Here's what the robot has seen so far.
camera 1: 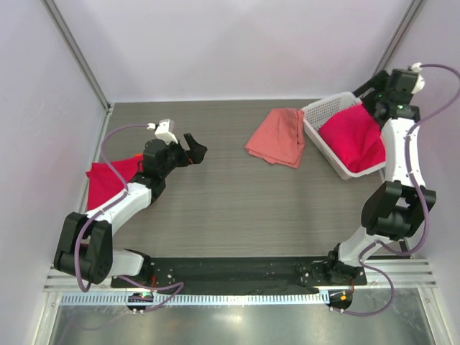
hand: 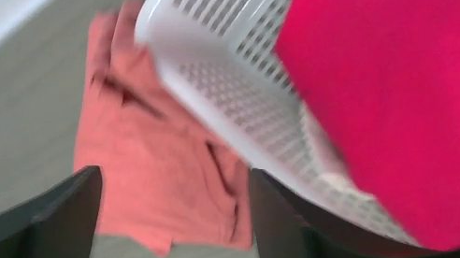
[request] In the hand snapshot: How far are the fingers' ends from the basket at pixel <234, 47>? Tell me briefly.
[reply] About 8.9 inches straight-line.
